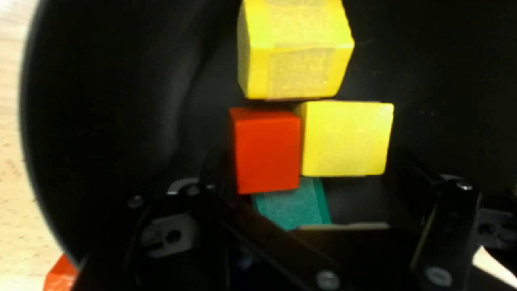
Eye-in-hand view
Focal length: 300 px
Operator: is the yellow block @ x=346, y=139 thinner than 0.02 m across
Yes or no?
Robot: no
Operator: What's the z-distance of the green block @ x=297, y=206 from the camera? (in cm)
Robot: 14
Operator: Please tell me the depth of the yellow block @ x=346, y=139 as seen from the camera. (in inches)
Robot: 5
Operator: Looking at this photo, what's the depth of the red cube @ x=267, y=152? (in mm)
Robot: 129
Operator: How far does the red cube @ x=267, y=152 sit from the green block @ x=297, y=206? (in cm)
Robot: 3
